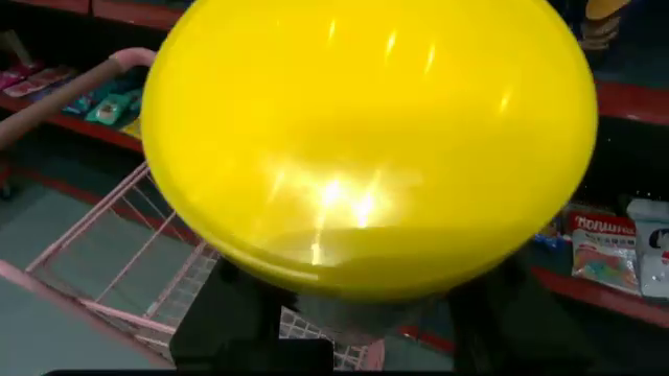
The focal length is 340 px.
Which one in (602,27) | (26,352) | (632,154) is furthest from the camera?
(26,352)

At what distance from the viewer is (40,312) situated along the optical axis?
1.21m

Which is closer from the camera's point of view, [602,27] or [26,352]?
[602,27]

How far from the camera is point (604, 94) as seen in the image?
44.7 centimetres

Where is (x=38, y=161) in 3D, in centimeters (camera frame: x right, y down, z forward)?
(-149.1, -17.2, 169.2)

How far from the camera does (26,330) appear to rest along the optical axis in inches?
46.33

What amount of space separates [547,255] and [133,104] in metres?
1.28

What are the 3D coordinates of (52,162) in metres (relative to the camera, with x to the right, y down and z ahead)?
(-1.407, -0.165, 1.678)

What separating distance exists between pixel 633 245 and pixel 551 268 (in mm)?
175

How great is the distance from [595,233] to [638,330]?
19.60 inches

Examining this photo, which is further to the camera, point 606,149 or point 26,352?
point 26,352

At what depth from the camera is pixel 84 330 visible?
1.18 metres

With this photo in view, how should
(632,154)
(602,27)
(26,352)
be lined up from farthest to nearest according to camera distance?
(26,352), (632,154), (602,27)

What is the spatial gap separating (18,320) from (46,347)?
0.553 ft

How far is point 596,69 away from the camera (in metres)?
0.46

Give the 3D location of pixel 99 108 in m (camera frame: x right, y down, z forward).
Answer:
(-0.795, -0.295, 1.137)

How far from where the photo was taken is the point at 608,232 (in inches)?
28.78

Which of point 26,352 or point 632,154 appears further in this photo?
point 26,352

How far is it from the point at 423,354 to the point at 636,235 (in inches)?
25.46

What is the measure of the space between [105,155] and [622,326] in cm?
216.4

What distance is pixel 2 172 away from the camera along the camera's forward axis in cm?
168.4

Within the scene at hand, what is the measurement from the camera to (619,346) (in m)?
0.99

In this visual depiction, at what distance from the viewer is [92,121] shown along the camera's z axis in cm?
111.9
